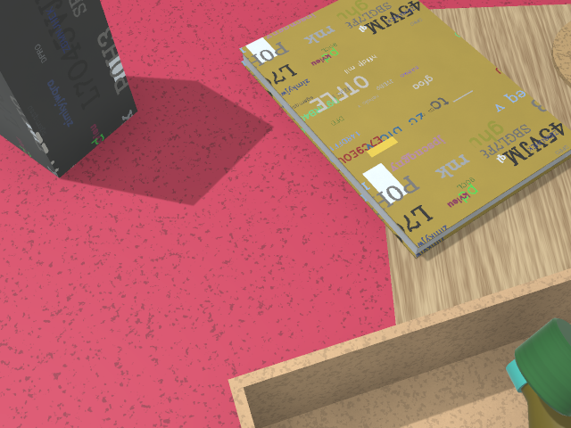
Input: How far from the camera would you say the spot at pixel (541, 347) is? No need to be exact.
Output: 0.32 m
Input: Which one is closer to the lens, the cylinder at (563, 367) or the spot at pixel (461, 176), in this image?
Output: the cylinder at (563, 367)
Input: Guess how far the spot at pixel (119, 209) is from the lens. No need to be exact.
Output: 0.47 m
Input: Depth reading at the book at (409, 114)? No need to be exact.
Output: 0.48 m
